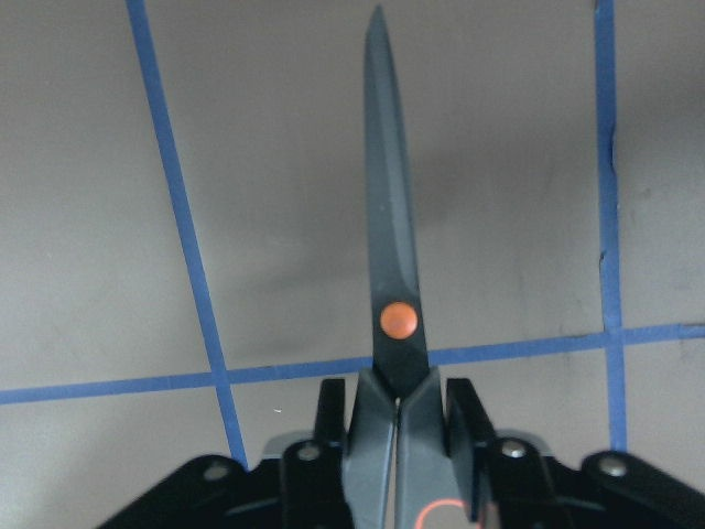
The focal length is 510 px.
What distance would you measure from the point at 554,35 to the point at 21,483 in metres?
0.45

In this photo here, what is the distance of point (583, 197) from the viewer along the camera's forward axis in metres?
0.28

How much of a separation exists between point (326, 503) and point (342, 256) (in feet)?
0.71

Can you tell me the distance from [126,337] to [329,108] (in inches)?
7.65

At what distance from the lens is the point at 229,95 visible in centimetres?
28.6

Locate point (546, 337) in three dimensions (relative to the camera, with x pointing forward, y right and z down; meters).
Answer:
(0.302, 0.112, 0.044)

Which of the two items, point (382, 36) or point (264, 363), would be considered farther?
point (264, 363)

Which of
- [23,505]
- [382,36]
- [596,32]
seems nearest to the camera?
[382,36]

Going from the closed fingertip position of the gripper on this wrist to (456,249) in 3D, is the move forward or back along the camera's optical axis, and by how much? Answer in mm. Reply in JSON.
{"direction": "forward", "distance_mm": 134}

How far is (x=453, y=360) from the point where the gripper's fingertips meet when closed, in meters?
0.16

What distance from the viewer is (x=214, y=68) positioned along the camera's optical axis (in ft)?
0.93

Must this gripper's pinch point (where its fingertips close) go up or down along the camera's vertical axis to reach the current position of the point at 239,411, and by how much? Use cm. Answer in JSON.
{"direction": "down", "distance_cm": 3.8}

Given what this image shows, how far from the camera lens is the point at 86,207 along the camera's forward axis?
0.31 meters

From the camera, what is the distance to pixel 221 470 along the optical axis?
107mm

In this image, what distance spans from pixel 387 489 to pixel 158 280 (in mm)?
225

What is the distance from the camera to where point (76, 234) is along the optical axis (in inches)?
12.36

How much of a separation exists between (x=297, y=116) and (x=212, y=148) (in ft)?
0.18

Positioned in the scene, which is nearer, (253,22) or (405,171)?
(405,171)

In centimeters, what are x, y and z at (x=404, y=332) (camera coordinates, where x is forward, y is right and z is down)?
(14.3, 1.3, 1.9)

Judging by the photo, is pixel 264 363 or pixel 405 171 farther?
pixel 264 363

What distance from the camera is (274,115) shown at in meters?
0.29

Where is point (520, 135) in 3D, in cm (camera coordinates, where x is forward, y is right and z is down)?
(27.7, 8.9, -7.0)

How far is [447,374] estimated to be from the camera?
1.025ft

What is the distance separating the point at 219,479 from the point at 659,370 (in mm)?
286

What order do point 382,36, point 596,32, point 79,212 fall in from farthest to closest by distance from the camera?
point 79,212
point 596,32
point 382,36

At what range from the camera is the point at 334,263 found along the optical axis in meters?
0.30

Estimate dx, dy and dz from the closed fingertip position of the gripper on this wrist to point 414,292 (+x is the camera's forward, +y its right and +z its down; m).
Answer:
(-0.017, 0.004, -0.050)
